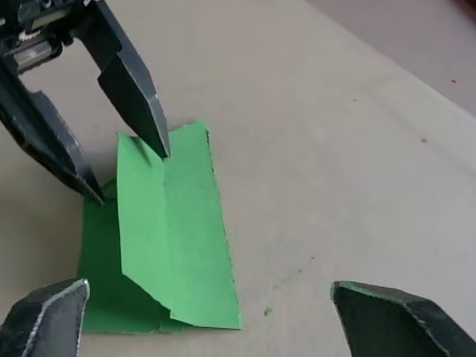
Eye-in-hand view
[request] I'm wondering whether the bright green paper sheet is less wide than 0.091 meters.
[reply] Yes
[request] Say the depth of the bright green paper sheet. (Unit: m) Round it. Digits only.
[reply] 0.18
